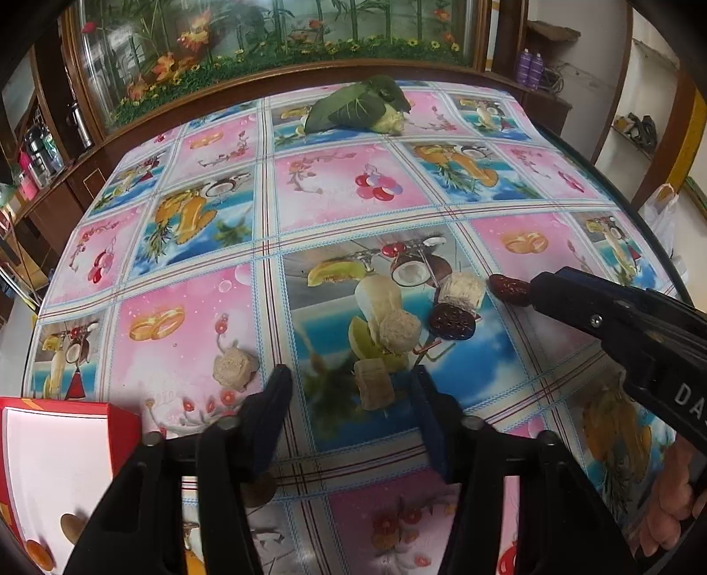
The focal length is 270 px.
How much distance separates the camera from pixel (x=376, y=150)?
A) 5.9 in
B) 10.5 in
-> B
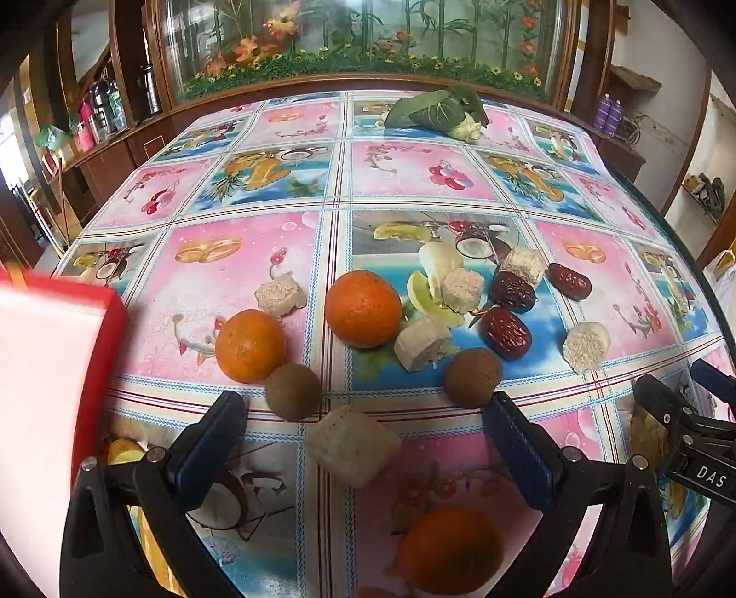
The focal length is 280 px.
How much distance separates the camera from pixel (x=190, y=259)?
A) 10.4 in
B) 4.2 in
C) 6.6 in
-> C
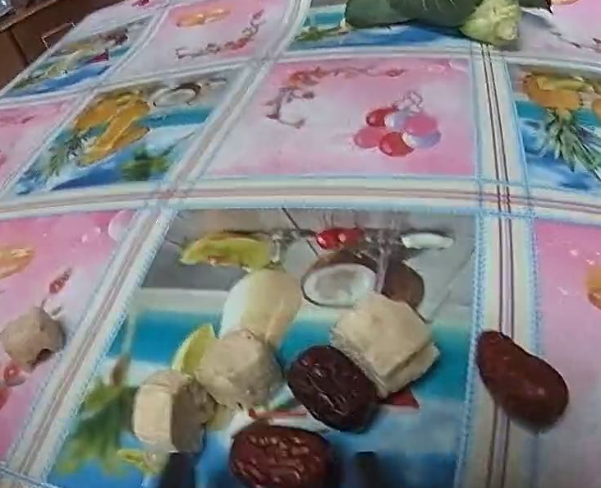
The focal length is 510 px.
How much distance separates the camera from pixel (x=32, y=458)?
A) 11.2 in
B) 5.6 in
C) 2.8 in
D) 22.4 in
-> B
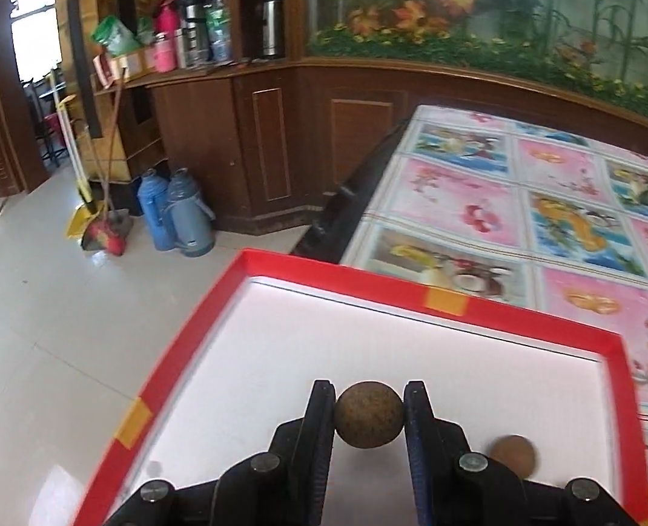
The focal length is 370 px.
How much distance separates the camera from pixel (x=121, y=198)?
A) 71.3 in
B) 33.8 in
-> A
